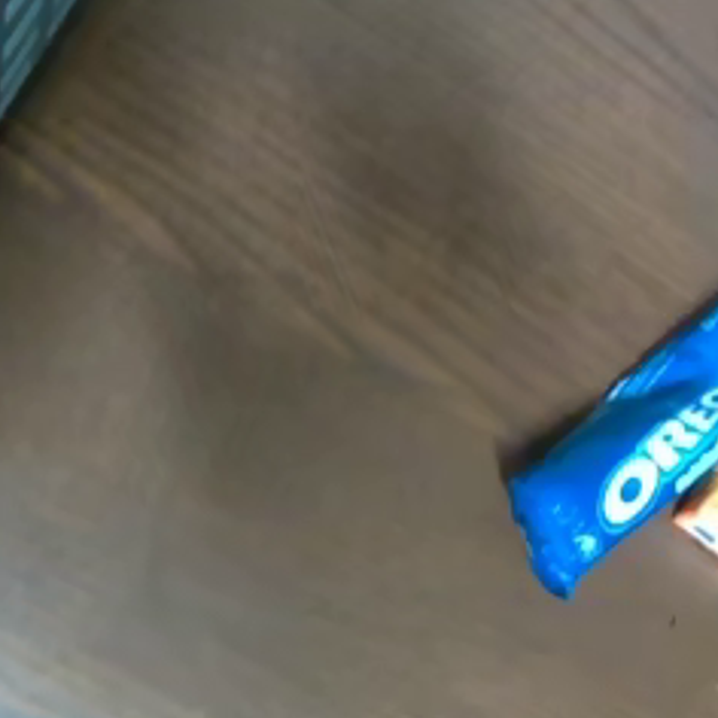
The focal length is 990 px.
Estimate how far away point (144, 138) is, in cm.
41.0
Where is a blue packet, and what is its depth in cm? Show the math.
Position in the image: (683, 409)
Opposite edges: (633, 368), (716, 461)
Apparent size = √((716 - 633)² + (461 - 368)²) = 125 px
Physical size ≈ 5.5 cm
Depth = focal length · physical size / apparent size = 990 · 5.5 / 125 = 43.6 cm
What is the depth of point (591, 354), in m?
0.45
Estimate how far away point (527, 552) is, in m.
0.43
